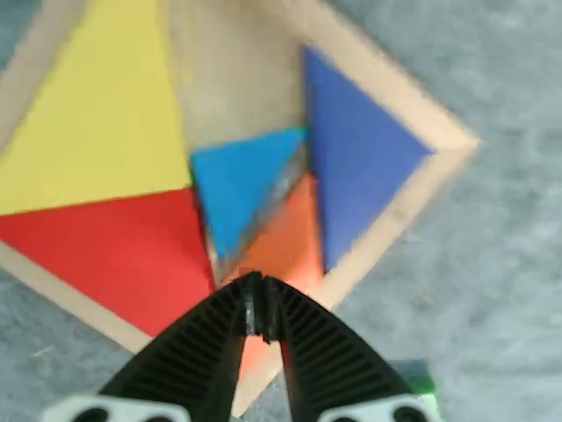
depth of the point at (x=329, y=102) ... 121 millimetres
the point at (x=537, y=399)/the light-blue triangle at (x=238, y=180) farther from lens ... The point at (x=537, y=399)
camera-to-point at (x=238, y=228) distance ... 131 millimetres
measured depth of the point at (x=109, y=294) ... 130 millimetres
distance camera to the point at (x=318, y=15) ... 112 millimetres
sensor-to-point at (x=382, y=121) distance ... 121 millimetres
the point at (x=241, y=208) observed depth ... 130 millimetres
the point at (x=537, y=399) to the light-blue triangle at (x=238, y=180) straight line ... 140 millimetres
